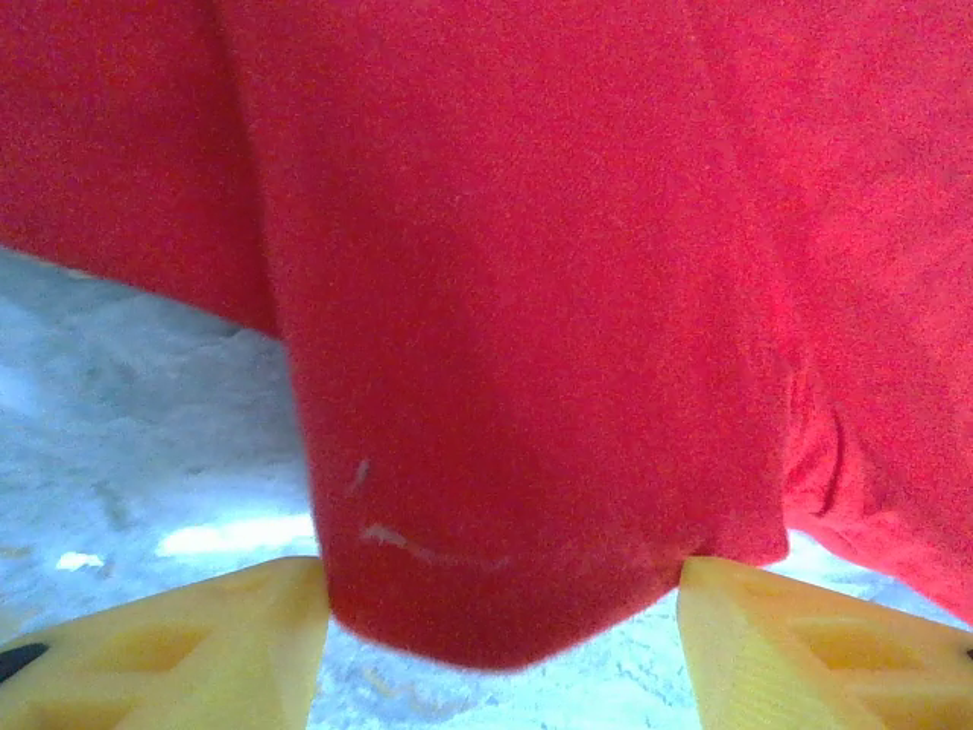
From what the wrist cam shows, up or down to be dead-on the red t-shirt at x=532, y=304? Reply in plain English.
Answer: For the jaws to point directly at the red t-shirt at x=532, y=304, the camera frame direction is up.
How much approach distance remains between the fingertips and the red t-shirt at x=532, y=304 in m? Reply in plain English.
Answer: Moving straight along its axis, the tool tip reaches the level of the red t-shirt at x=532, y=304 after 0.028 meters.
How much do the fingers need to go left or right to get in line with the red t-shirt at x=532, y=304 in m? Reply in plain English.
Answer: Taken left-right from the claw, the red t-shirt at x=532, y=304 is located 0.005 meters right.
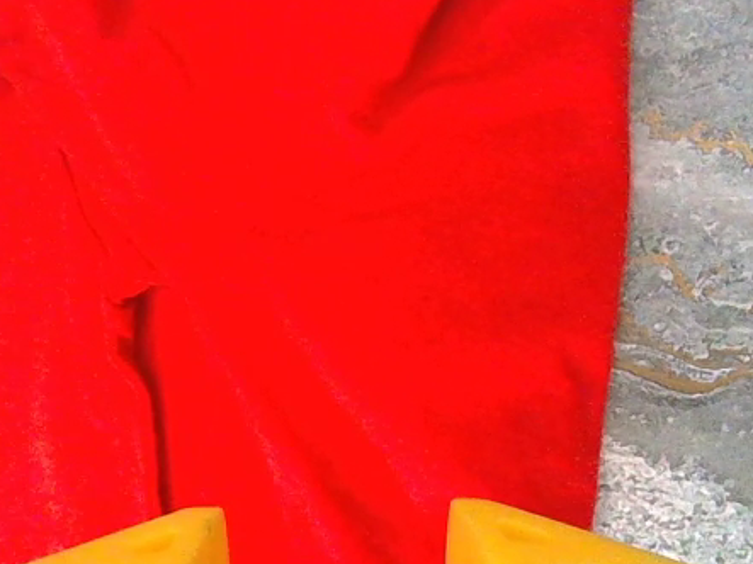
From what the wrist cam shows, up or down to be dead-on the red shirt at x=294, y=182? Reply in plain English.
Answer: For the jaws to point directly at the red shirt, the camera frame direction is up.
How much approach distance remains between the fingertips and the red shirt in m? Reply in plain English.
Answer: Moving straight along its axis, the tool tip reaches the level of the red shirt after 0.103 meters.
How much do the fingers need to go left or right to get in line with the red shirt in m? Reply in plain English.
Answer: Taken left-right from the claw, the red shirt is located 0.010 meters left.
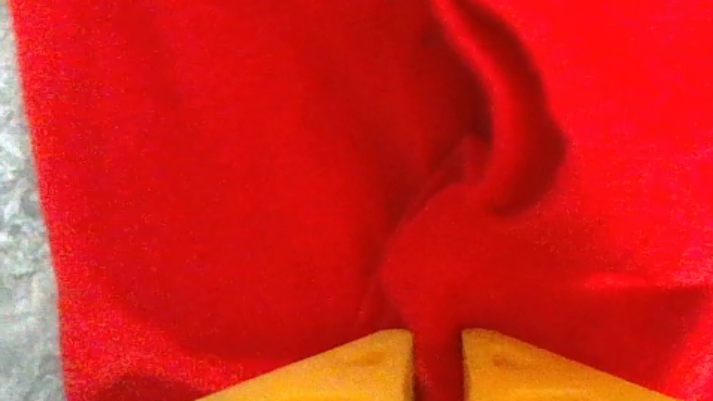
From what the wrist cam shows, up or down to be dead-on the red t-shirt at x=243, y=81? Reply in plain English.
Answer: For the jaws to point directly at the red t-shirt at x=243, y=81, the camera frame direction is up.
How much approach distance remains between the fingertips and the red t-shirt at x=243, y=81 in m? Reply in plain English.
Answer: Moving straight along its axis, the tool tip reaches the level of the red t-shirt at x=243, y=81 after 0.015 meters.
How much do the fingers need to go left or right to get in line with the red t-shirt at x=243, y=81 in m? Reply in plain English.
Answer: Taken left-right from the claw, the red t-shirt at x=243, y=81 is located 0.030 meters left.
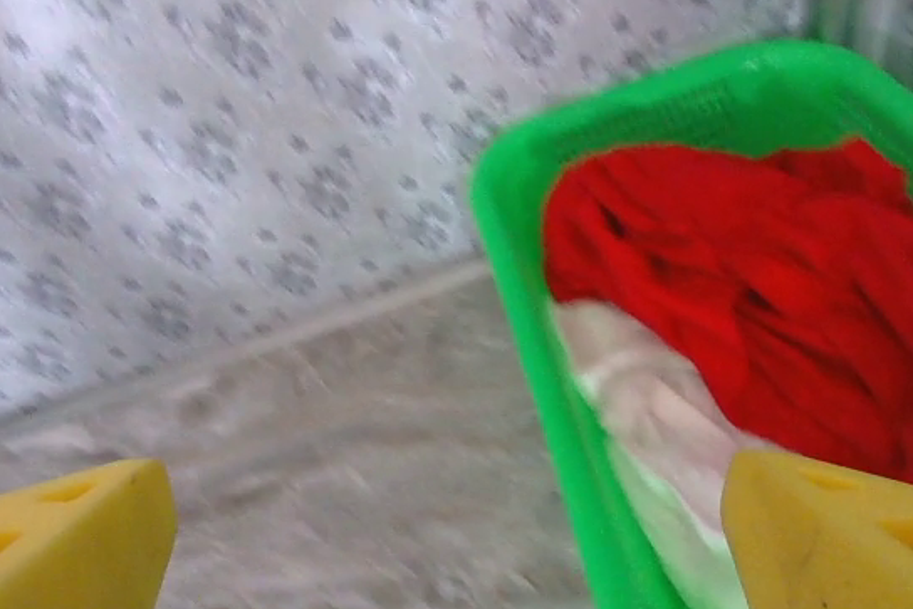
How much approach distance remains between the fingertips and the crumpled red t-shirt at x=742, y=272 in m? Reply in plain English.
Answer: Moving straight along its axis, the tool tip reaches the level of the crumpled red t-shirt at x=742, y=272 after 0.230 meters.
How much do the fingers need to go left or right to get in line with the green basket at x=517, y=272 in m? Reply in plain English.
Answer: Taken left-right from the claw, the green basket at x=517, y=272 is located 0.044 meters right.
